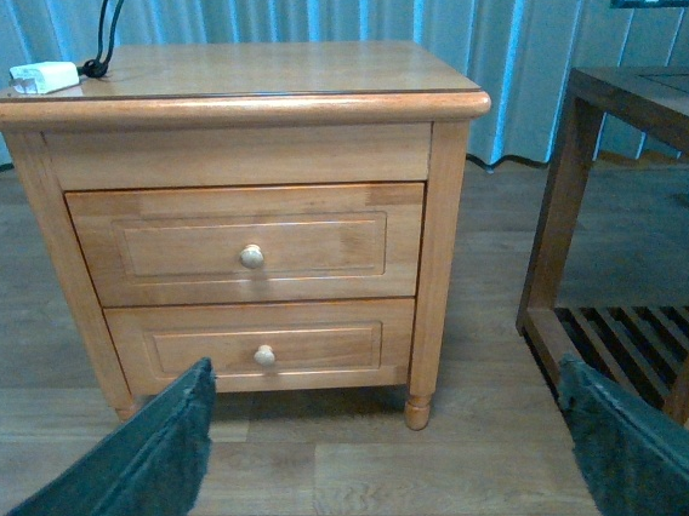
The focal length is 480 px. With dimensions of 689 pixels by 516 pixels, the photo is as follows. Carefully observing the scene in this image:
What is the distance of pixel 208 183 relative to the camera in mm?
486

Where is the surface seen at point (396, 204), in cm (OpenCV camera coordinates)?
(5.4, -5.7, 51.0)

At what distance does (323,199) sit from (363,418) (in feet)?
1.25

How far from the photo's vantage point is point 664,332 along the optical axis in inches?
32.13

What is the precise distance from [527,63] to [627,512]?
5.199 feet

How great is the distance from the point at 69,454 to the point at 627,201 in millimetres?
1436

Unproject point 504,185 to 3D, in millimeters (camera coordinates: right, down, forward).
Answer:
(479, -217, 1455)

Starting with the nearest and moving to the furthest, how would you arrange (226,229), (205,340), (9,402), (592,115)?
(226,229)
(205,340)
(592,115)
(9,402)

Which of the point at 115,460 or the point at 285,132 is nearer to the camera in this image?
the point at 115,460

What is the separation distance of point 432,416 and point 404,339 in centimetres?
18.9

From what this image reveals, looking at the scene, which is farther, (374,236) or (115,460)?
(374,236)

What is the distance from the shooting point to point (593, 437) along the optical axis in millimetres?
82

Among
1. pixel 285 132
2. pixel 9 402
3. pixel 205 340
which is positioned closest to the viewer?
pixel 285 132

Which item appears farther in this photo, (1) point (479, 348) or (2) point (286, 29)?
(2) point (286, 29)

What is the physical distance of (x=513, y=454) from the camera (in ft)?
2.21

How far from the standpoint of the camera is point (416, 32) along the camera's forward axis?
4.767ft

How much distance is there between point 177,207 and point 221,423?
1.229ft

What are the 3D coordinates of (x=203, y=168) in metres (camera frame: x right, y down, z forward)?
(-0.140, -0.088, 0.476)

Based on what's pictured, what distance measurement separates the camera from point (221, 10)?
4.664ft

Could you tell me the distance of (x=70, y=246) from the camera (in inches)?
19.98

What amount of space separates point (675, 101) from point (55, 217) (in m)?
0.66

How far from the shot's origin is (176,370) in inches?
24.19

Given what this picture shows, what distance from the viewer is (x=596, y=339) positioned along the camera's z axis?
0.80 meters
